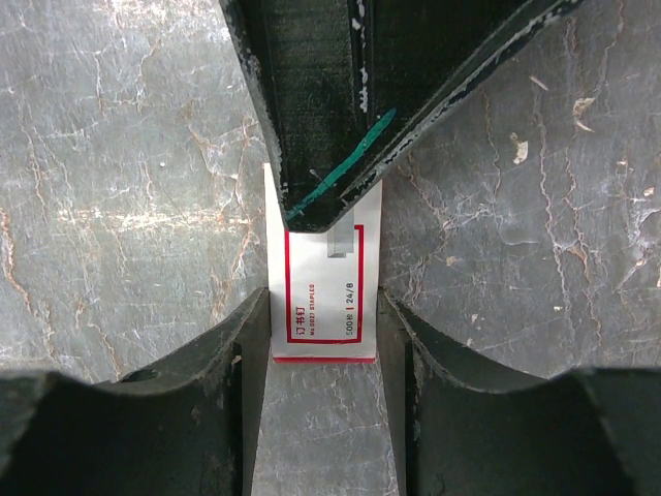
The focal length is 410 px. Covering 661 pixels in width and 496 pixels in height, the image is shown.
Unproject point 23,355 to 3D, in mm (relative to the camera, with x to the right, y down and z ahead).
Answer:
(-120, 42, 157)

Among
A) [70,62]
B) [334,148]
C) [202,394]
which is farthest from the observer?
[70,62]

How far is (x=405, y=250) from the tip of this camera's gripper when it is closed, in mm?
35

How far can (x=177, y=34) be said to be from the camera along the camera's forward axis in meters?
0.131

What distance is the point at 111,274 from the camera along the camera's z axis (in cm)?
15.0

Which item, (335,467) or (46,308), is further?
(335,467)

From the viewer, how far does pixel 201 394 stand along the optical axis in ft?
0.212

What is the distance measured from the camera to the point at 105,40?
0.131 m

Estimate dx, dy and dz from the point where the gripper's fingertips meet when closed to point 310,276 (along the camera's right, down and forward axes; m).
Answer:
(-0.004, -0.009, -0.009)

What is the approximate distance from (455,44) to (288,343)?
10.8 cm

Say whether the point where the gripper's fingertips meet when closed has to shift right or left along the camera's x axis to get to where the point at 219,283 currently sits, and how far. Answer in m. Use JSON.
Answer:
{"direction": "left", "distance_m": 0.039}

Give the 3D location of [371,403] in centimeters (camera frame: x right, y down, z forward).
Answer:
(1.7, 6.4, 16.5)

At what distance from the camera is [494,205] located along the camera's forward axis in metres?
0.147

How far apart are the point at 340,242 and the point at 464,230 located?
48mm

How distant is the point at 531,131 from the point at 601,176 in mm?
32

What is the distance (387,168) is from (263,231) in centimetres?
6.5

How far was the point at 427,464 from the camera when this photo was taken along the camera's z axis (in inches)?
3.02

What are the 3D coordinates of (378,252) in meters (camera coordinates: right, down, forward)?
(0.017, 0.001, 0.139)

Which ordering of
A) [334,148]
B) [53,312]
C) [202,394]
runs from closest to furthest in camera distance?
[202,394], [334,148], [53,312]

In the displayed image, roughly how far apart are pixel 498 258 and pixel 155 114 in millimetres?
134

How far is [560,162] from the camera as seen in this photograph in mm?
144

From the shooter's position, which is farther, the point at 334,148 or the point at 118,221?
the point at 118,221

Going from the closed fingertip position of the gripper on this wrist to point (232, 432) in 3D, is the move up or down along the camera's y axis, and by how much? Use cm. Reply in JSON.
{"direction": "down", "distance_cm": 2.0}

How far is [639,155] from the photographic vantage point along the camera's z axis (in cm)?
14.4

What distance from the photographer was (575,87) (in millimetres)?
138

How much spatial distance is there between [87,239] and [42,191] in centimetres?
2.2
